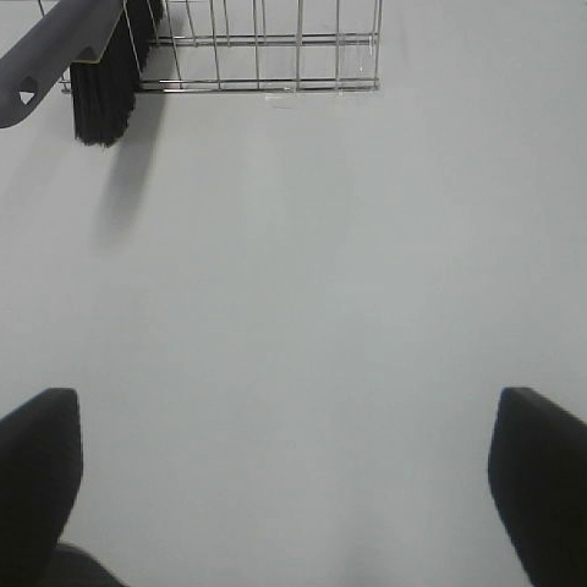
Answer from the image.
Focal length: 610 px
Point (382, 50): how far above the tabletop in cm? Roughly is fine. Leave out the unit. 0
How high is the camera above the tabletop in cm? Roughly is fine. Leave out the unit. 35
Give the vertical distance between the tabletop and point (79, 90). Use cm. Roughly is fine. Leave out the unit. 5
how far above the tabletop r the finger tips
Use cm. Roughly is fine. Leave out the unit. 23
